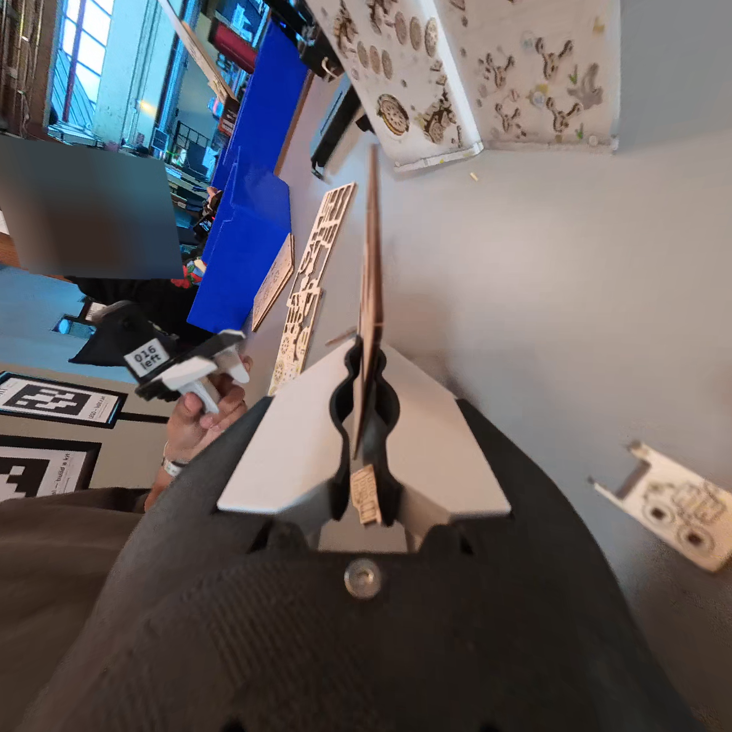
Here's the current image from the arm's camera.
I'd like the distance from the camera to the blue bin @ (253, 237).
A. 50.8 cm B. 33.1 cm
A
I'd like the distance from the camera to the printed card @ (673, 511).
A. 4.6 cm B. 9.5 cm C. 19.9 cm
B
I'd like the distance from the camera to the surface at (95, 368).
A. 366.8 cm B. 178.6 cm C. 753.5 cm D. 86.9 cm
A
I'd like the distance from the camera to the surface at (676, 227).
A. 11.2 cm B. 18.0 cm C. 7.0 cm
A
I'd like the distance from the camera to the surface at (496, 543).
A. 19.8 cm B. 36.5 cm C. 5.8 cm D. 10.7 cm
C
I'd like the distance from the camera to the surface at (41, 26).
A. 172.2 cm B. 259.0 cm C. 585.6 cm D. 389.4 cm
D
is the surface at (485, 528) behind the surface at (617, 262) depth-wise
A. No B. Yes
A
